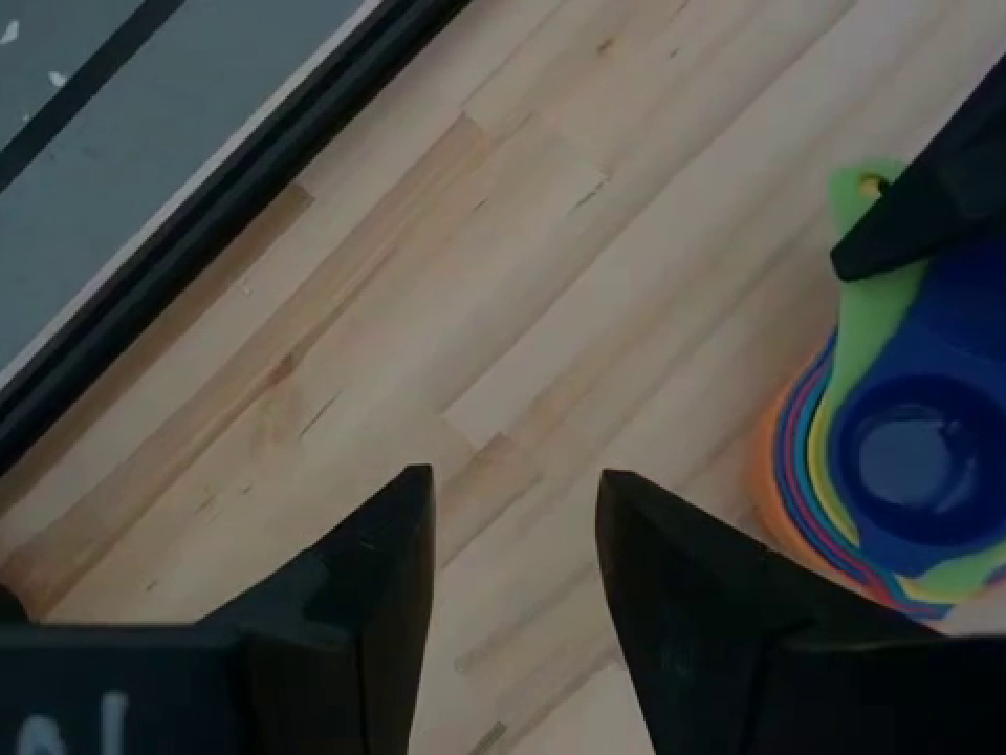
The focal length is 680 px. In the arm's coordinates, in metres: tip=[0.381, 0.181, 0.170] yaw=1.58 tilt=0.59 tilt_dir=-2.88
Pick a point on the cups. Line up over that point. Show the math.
Cups: pixel (923, 472)
Going straight down, the gripper lands at: (560, 522)
Offset right in the picture ≈ 0.111 m
Offset up in the picture ≈ 0.013 m
Picture right, in the arm's axes = (cos(yaw), sin(yaw)) = (cos(1.58), sin(1.58)) = (-0.009, 1.000)
Picture up, in the arm's axes = (-sin(yaw), cos(yaw)) = (-1.000, -0.009)
Move = offset right × picture right + offset up × picture up = 0.111 × (-0.009, 1.000) + 0.013 × (-1.000, -0.009) = (-0.014, 0.111) m
Goal = tip + move = (0.381, 0.181) + (-0.014, 0.111) = (0.367, 0.292) m
Distance to move = √((-0.014)² + 0.111²) = 0.112 m
Lined up before moving (within 0.02 m)? 0.112 ≥ 0.02, so no
